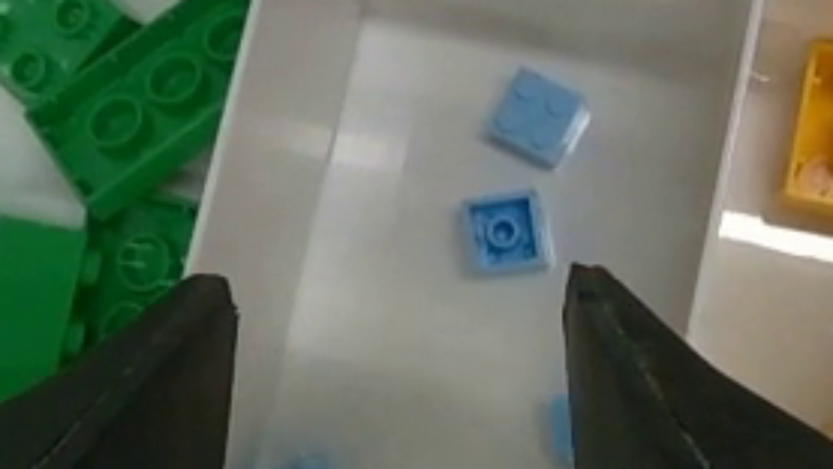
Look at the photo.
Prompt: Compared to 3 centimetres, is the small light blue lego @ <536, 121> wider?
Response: No

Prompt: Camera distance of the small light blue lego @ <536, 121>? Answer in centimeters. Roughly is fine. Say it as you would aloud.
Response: Twenty-five centimetres

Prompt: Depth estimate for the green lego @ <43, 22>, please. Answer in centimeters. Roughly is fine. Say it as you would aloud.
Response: Twenty-seven centimetres

